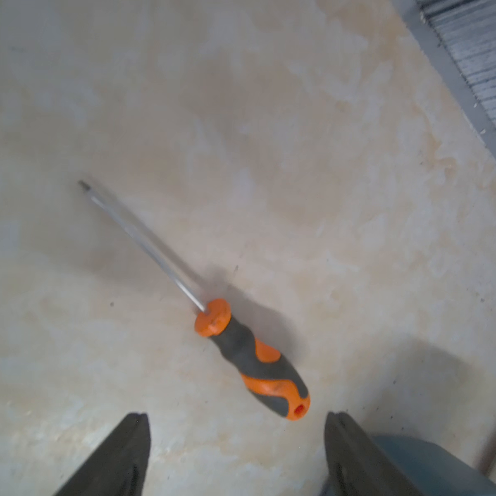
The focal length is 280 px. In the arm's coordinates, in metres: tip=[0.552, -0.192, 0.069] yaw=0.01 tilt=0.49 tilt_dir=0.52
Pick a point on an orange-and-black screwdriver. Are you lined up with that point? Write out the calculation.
Orange-and-black screwdriver: at (270, 377)
Where the gripper would land: (186, 346)
Offset right in the picture ≈ 0.035 m
Offset up in the picture ≈ -0.012 m
Picture right, in the arm's axes = (cos(yaw), sin(yaw)) = (cos(0.01), sin(0.01)) = (1.000, 0.010)
Picture up, in the arm's axes = (-sin(yaw), cos(yaw)) = (-0.010, 1.000)
Move = offset right * picture right + offset up * picture up = 0.035 * (1.000, 0.010) + (-0.012) * (-0.010, 1.000) = (0.035, -0.012) m
Target = tip + move = (0.552, -0.192) + (0.035, -0.012) = (0.587, -0.204) m
Length of the move = sqrt(0.035^2 + (-0.012)^2) = 0.037 m
Lined up (within 0.02 m)? 0.037 >= 0.02, so no
